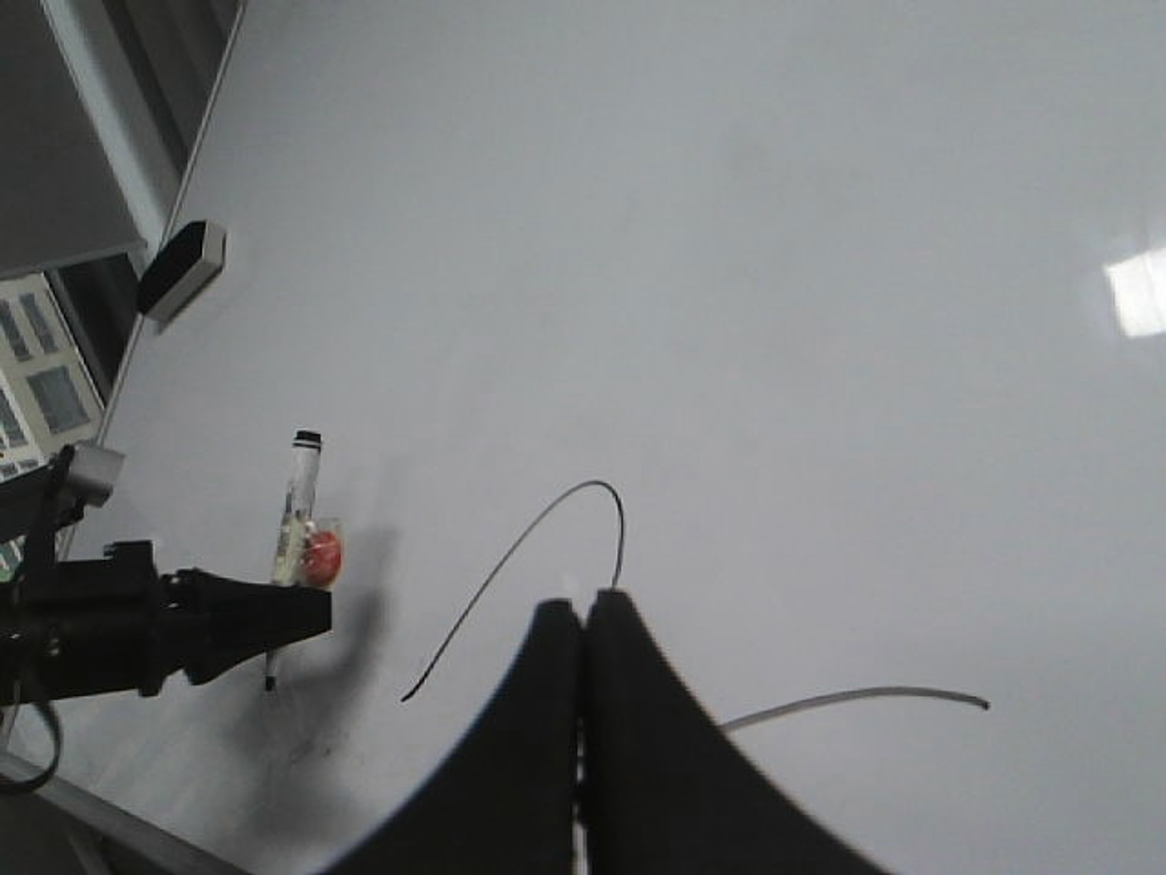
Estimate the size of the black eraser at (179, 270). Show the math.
Actual size ≈ 10.1 cm
Edges: (140, 310), (222, 228)
Apparent size = √((222 − 140)² + (310 − 228)²) = 116 px
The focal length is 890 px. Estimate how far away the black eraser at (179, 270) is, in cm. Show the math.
Depth = focal length × actual size ÷ apparent size = 890 × 10.1 ÷ 116 = 77.5 cm
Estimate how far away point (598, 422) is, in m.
0.445
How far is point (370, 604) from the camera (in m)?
0.526
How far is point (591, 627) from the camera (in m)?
0.103
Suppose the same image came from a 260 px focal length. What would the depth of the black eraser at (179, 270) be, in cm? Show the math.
Depth = focal length × actual size ÷ apparent size = 260 × 10.1 ÷ 116 = 22.6 cm
